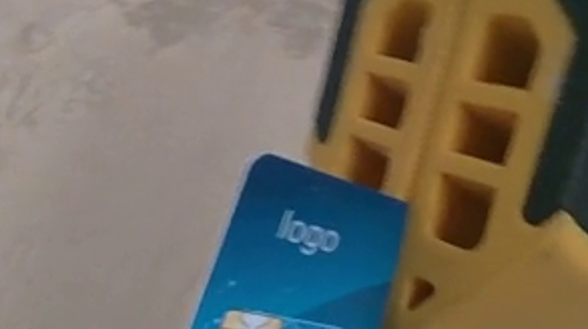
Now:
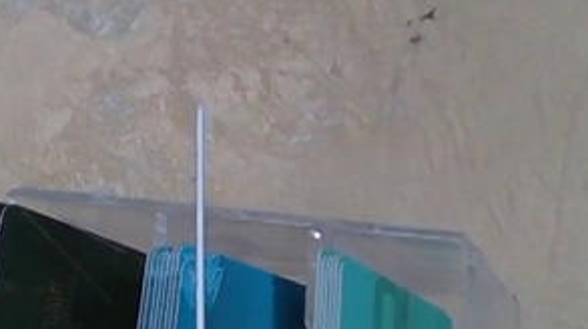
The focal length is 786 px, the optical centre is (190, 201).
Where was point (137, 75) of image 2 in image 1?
out of view
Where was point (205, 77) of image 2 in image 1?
out of view
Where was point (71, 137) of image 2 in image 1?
out of view
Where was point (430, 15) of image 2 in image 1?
out of view
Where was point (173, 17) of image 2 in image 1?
out of view
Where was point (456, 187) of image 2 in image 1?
out of view
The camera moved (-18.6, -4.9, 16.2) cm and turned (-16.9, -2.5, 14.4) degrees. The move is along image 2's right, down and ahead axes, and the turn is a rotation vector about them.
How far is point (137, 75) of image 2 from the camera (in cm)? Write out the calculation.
Same point in image 1: out of view, so can't triangulate
Estimated depth ≈ 25.3 cm
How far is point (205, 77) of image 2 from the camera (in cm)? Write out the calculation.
Same point in image 1: out of view, so can't triangulate
Estimated depth ≈ 24.8 cm
